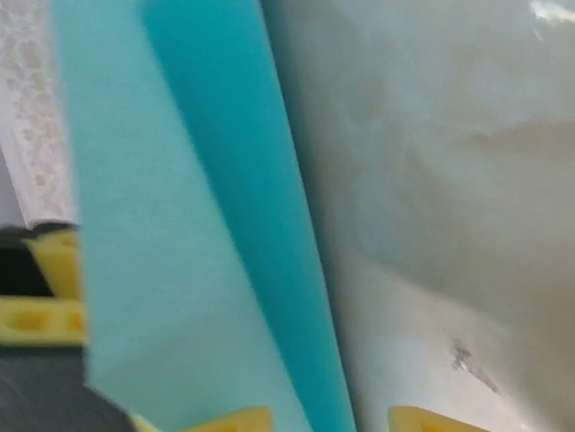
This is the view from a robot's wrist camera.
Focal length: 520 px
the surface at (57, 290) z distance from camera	6.2 inches.
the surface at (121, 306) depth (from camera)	3.5 inches.
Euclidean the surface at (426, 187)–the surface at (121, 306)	2.3 inches.
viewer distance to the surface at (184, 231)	3.7 inches.
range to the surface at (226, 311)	3.9 inches.
